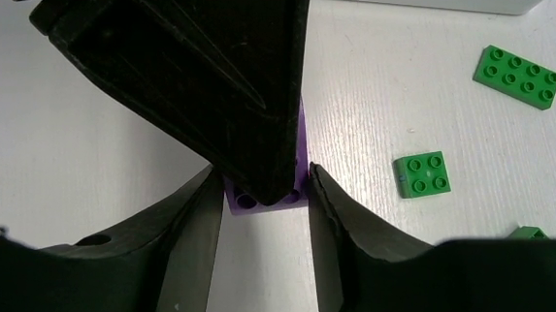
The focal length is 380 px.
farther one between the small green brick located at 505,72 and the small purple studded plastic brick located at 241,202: small green brick
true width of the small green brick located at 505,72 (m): 0.033
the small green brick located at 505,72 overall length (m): 0.065
